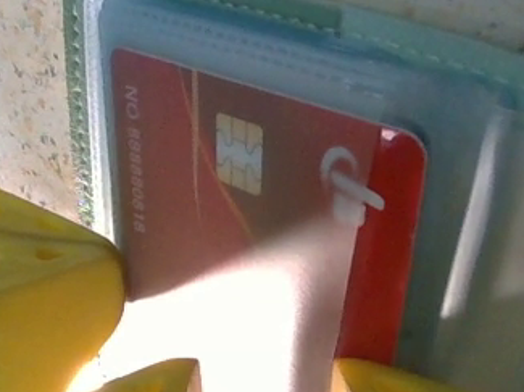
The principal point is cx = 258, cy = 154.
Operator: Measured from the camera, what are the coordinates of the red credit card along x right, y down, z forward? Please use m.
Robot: (0.001, 0.008, 0.090)
